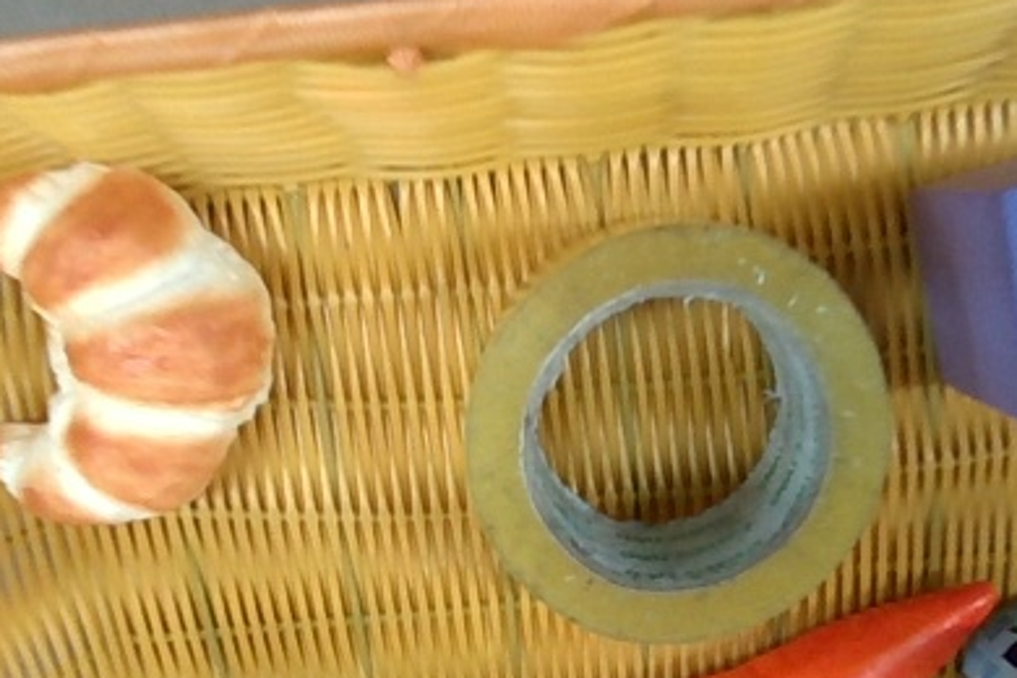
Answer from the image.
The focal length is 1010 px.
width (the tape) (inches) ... 4.3
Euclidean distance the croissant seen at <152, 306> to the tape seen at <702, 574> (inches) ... 6.3
